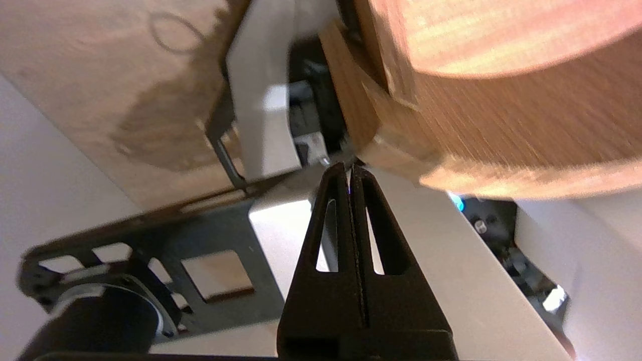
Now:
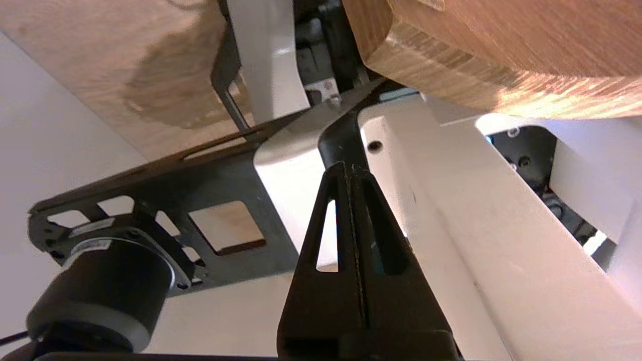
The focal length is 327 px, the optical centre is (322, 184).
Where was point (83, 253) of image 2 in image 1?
[75, 299]
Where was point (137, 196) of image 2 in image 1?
[134, 244]
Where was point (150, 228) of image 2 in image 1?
[143, 275]
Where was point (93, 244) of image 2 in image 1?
[84, 290]
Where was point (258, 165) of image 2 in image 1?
[253, 218]
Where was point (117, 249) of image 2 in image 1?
[109, 296]
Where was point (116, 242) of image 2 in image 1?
[109, 289]
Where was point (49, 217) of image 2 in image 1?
[41, 262]
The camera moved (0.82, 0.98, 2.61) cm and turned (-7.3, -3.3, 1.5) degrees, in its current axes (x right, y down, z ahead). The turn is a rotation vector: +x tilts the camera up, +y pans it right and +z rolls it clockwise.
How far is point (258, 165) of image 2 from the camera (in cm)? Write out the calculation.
Match in image 1: (253, 218)
Lens distortion: small
Corrected for the turn = (253, 218) rotated by (7.3, 3.3, -1.5) degrees = (273, 178)
Shift in x = 273 - 258 = 15 px
Pixels from centre = 273 - 322 = -49 px
Depth = (focal length · move right - pixels from centre · move ahead) / shift = (327 · 0.82 - (-49) · 2.61) / 15 = (268.14 - (-127.89)) / 15 = 396.03 / 15 = 26.4 cm
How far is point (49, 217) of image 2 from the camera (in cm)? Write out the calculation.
Match in image 1: (41, 262)
Lens distortion: small
Corrected for the turn = (41, 262) rotated by (7.3, 3.3, -1.5) degrees = (79, 223)
Shift in x = 79 - 49 = 30 px
Pixels from centre = 79 - 322 = -243 px
Depth = (focal length · move right - pixels from centre · move ahead) / shift = (327 · 0.82 - (-243) · 2.61) / 30 = (268.14 - (-634.23)) / 30 = 902.37 / 30 = 30.1 cm
